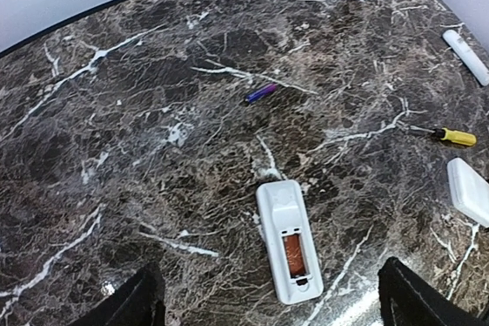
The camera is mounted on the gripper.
Q: how far is the screwdriver away from the gripper tips
A: 0.443 m
